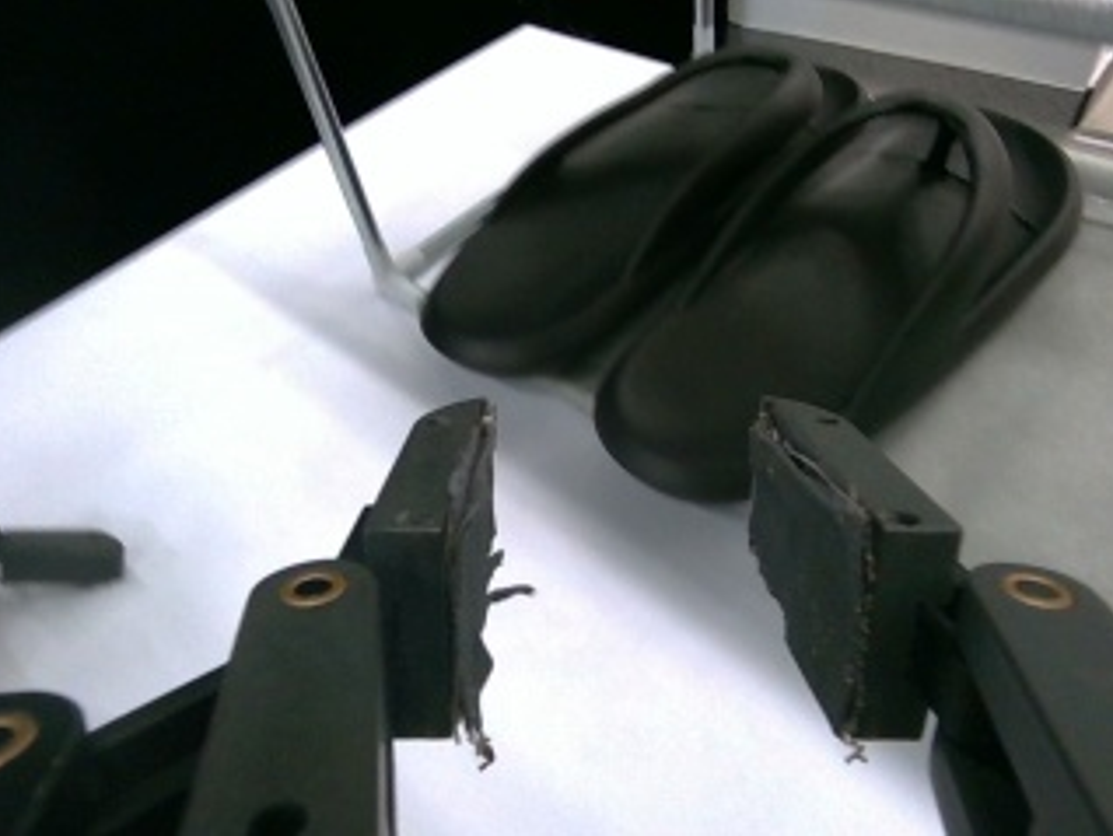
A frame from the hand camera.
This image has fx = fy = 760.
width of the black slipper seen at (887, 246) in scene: 10.0 cm
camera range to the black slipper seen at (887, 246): 31.5 cm
